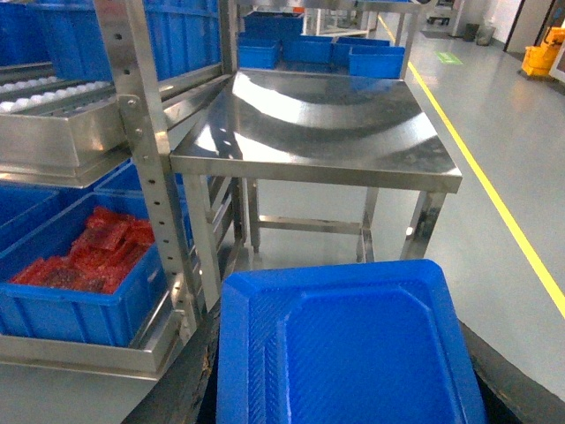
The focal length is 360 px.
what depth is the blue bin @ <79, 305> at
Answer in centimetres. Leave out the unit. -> 75.4
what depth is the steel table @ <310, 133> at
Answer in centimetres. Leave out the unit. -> 77.6
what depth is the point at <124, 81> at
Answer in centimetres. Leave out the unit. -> 55.0
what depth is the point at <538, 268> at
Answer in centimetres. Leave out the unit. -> 159.5
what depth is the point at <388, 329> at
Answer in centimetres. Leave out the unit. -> 6.7
